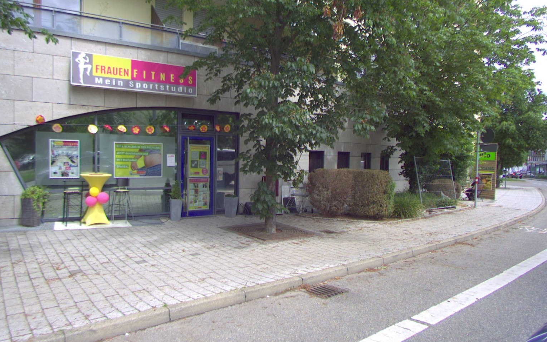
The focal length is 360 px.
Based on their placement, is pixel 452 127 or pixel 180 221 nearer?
pixel 180 221

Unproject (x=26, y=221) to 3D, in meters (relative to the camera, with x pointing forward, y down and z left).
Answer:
(7.36, 1.06, 5.34)

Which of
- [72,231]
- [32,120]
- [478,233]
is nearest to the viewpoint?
[72,231]

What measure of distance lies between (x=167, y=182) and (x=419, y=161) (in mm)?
9178

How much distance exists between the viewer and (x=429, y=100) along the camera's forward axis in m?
11.3

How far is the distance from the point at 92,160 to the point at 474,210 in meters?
13.0

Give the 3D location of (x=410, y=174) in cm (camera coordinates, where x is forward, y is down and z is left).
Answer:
(1418, 12, -530)

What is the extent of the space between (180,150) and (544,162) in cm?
9603

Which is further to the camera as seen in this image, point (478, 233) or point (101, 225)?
point (478, 233)

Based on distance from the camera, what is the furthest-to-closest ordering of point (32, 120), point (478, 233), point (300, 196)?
point (300, 196) → point (478, 233) → point (32, 120)

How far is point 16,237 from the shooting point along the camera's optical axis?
6.44 m

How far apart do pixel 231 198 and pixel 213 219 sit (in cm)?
84

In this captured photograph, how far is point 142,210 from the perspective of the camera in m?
9.32

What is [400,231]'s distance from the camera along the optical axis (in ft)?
29.6

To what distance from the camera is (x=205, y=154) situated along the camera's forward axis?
32.6ft

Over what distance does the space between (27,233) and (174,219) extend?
3.23 metres

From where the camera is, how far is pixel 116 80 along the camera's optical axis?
824 centimetres

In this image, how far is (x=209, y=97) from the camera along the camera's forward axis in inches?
379

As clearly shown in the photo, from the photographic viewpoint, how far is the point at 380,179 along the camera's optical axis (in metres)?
10.4

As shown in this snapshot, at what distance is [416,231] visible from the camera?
9020 millimetres

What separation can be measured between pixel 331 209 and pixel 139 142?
5.64 metres

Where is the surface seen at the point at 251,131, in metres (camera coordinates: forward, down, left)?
(7.14, -0.77, 0.45)

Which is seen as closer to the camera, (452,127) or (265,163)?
(265,163)
